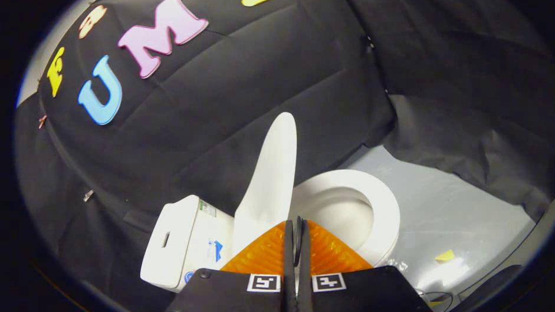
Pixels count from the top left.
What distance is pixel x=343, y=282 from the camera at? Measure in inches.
About 2.4 inches from the camera.
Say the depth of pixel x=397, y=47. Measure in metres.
Depth: 0.520 metres.
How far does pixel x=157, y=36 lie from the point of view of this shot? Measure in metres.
Maybe 0.508 metres.
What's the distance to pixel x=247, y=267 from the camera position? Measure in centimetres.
8.4 centimetres.
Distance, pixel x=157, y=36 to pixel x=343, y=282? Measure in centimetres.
About 90.8 centimetres, straight-line.
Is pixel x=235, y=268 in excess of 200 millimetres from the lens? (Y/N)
N
